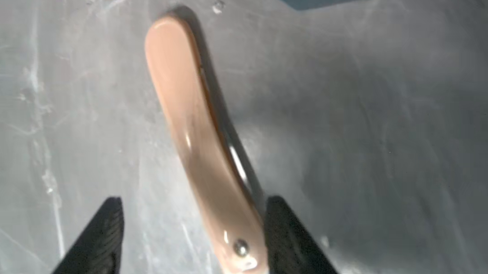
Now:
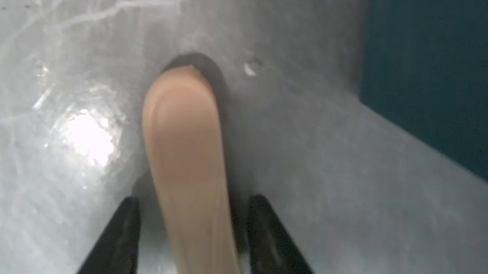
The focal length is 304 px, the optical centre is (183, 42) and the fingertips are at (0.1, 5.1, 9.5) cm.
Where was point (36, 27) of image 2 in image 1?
[93, 14]
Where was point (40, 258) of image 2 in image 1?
[107, 159]
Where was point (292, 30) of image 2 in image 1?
out of view
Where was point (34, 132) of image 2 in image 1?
[98, 78]
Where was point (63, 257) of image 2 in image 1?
[119, 156]
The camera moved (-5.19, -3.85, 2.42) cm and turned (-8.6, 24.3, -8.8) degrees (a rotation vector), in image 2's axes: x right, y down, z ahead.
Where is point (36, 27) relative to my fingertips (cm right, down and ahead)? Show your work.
Same point in image 1: (93, 14)
Lens distortion: small
With the camera's turn undone = (93, 14) rotated by (8.6, -24.3, 8.8) degrees = (-74, -77)
Parallax in x = -74 - 36 = -110 px
Pixels from centre = -74 - 183 = -257 px
Depth = (focal length * move right - pixels from centre * move ahead) / parallax = (304 * (-5.19) - (-257) * 2.42) / (-110) = (-1577.76 - (-621.94)) / (-110) = -955.82 / (-110) = 8.7 cm
Right of the camera = (x - centre x) * depth / focal length = (36 - 183) * 8.7 / 304 = -4.2 cm
Down from the camera = (y - centre y) * depth / focal length = (27 - 42) * 8.7 / 304 = -0.4 cm
From the fingertips = (right, down, depth) - fingertips = (-4.2, -0.4, 8.7) - (0.1, 5.1, 9.5) = (-4.3, -5.5, -0.8) cm
Between the fingers? no
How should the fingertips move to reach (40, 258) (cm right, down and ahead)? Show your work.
Same point in image 1: (107, 159)
Lens distortion: small
With the camera's turn undone = (107, 159) rotated by (8.6, -24.3, 8.8) degrees = (-67, 104)
Parallax in y = 104 - 258 = -154 px
Pixels from centre = 104 - 42 = 62 px
Depth = (focal length * move down - pixels from centre * move ahead) / parallax = (304 * (-3.85) - 62 * 2.42) / (-154) = (-1170.4 - 150.04) / (-154) = -1320.44 / (-154) = 8.6 cm
Right of the camera ~ -4.1 cm
Down from the camera ~ 5.7 cm
From the fingertips = (right, down, depth) - fingertips = (-4.1, 5.7, 8.6) - (0.1, 5.1, 9.5) = (-4.2, 0.6, -0.9) cm
Between the fingers? maybe
